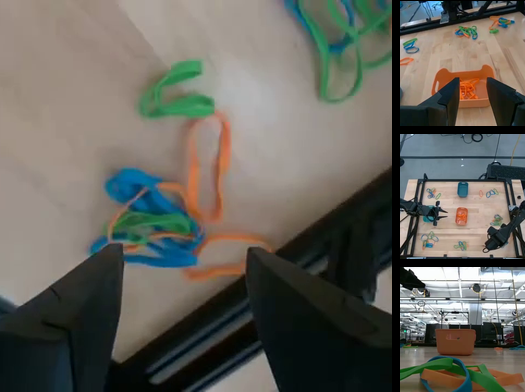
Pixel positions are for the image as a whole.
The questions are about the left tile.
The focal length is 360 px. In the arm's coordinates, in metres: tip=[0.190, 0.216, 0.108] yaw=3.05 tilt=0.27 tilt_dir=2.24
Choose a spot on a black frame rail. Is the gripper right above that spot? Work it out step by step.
Black frame rail: pixel (371, 207)
Spot straight below the gripper: (136, 127)
Gap right in the picture ≈ 0.163 m
Gap up in the picture ≈ -0.063 m
Picture right, in the arm's axes = (cos(yaw), sin(yaw)) = (cos(3.05), sin(3.05)) = (-0.996, 0.091)
Picture up, in the arm's axes = (-sin(yaw), cos(yaw)) = (-0.091, -0.996)
Move = gap right * picture right + gap up * picture up = 0.163 * (-0.996, 0.091) + (-0.063) * (-0.091, -0.996) = (-0.157, 0.078) m
New position = tip + move = (0.190, 0.216) + (-0.157, 0.078) = (0.033, 0.294) m
Length of the move = sqrt((-0.157)^2 + 0.078^2) = 0.175 m
Lined up (within 0.02 m)? 0.175 >= 0.02, so no
